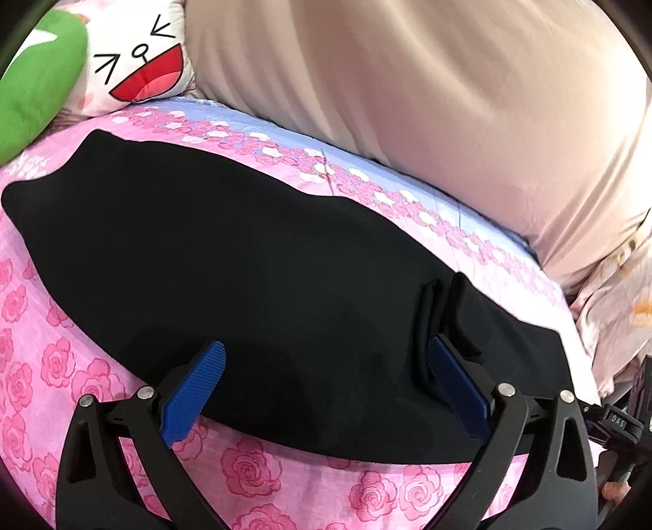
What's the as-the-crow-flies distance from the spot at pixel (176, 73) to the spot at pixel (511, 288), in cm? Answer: 82.5 cm
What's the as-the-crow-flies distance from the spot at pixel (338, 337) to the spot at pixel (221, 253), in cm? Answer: 9.5 cm
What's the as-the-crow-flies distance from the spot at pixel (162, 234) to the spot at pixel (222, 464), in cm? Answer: 15.2 cm
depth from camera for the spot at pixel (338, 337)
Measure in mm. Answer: 152 mm
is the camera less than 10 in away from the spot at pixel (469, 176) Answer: no
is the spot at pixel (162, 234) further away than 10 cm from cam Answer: yes
